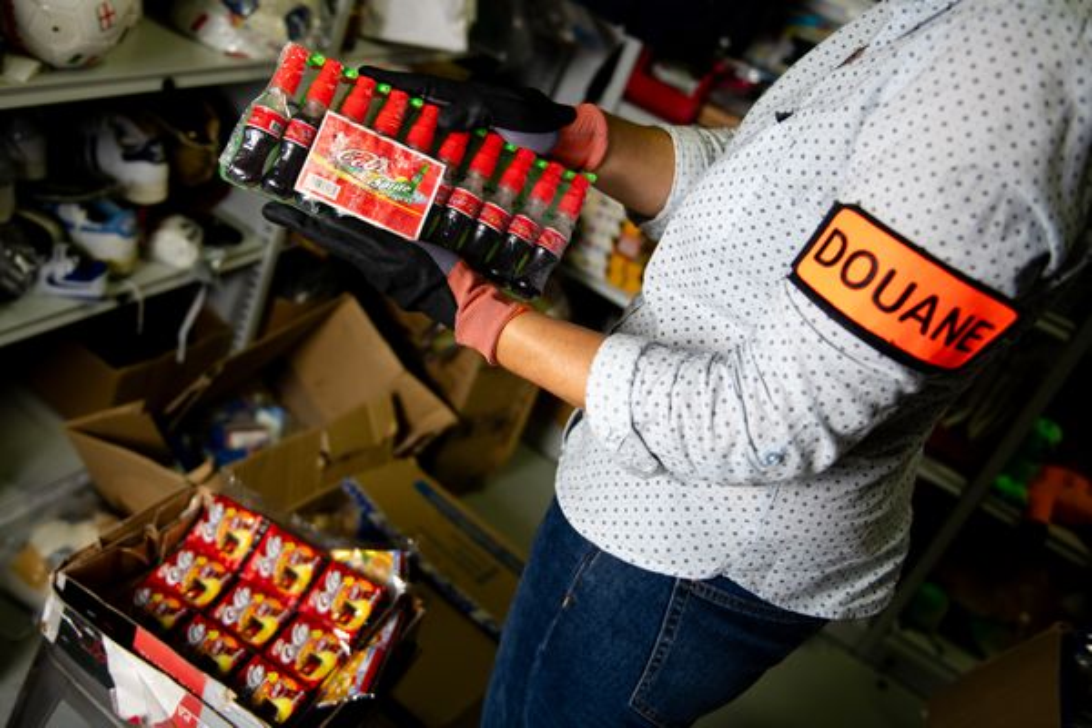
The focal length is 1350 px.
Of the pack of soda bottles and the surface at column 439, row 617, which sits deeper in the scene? surface at column 439, row 617
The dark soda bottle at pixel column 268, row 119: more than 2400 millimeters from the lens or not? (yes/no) No
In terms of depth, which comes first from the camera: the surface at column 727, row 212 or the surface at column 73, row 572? surface at column 727, row 212
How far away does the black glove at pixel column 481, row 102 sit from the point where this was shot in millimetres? 1006
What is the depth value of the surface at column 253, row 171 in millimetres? 990
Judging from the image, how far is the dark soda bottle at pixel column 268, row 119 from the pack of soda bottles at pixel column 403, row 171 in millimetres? 105
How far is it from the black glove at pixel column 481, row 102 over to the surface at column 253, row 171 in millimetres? 176
